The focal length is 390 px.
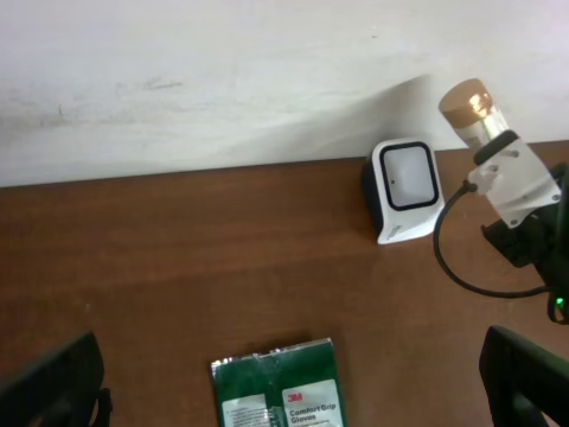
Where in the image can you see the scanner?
(406,191)

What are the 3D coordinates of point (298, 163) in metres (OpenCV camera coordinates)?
(0.021, -0.075, 0.574)

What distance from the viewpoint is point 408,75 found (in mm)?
432

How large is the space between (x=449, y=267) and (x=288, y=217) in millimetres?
236

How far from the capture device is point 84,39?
0.328 metres

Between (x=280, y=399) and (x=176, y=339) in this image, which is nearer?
(x=280, y=399)

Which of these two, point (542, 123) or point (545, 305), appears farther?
point (542, 123)

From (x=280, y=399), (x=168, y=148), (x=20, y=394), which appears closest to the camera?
(x=20, y=394)

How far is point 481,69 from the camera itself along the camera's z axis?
17.29 inches

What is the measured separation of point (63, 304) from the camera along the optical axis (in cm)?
46.4

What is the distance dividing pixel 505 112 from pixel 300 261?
360mm

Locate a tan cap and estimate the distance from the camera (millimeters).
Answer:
(465, 102), 384 millimeters

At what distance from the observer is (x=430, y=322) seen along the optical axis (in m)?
0.499

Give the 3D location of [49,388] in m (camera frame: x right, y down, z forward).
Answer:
(-0.046, 0.034, 0.076)

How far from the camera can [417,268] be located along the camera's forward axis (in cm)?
52.7

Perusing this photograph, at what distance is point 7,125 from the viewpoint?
411mm

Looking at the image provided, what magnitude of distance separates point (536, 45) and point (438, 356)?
1.257ft

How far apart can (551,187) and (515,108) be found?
9.69 inches

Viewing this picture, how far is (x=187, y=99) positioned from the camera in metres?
0.417
